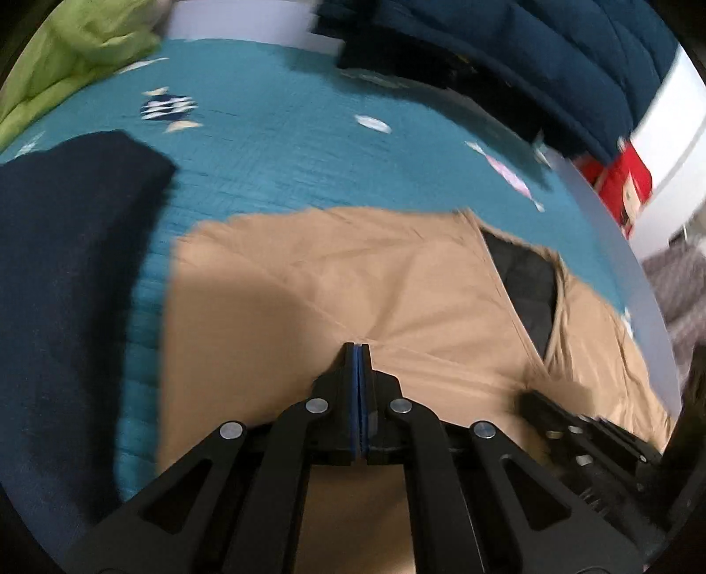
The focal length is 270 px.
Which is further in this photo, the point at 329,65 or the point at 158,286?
the point at 329,65

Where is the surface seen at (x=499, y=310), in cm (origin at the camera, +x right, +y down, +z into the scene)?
(9.2, 1.6, 15.2)

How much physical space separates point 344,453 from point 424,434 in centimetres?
2.2

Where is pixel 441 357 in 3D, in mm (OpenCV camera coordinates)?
(44, 36, 126)

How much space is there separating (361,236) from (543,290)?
0.571 feet

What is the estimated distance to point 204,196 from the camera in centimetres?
15.1

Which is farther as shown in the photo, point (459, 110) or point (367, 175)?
point (459, 110)

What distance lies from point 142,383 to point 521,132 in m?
0.655

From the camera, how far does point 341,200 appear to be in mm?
189

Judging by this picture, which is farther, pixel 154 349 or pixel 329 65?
pixel 329 65

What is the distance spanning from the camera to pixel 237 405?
0.090m

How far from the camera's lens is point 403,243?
0.514 ft

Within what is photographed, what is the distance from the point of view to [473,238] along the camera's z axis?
0.178m

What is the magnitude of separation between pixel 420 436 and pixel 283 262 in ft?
0.322

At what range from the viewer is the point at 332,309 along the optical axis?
0.409 feet

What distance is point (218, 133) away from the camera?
0.627 feet

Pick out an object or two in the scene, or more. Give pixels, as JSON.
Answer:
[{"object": "folded dark navy garment", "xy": [66, 274]}]

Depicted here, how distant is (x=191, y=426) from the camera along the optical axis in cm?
8.0
